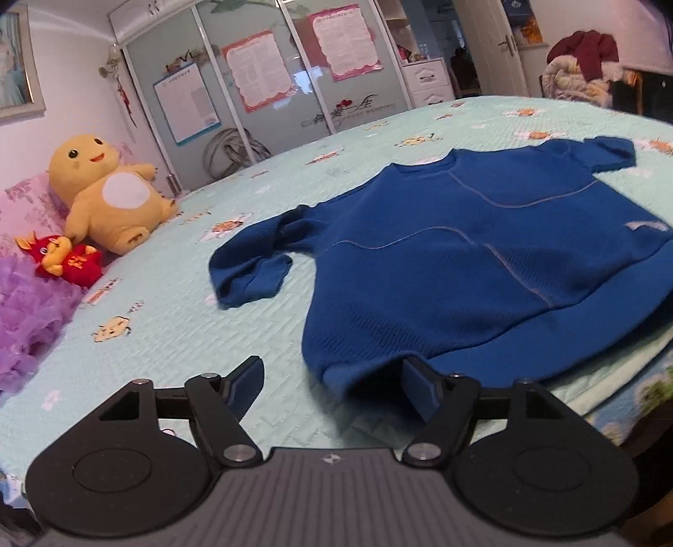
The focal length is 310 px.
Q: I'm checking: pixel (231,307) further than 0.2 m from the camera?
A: Yes.
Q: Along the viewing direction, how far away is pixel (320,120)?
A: 2.24 m.
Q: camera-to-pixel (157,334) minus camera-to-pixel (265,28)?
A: -1.41 m.
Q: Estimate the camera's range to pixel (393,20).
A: 1.94 m.
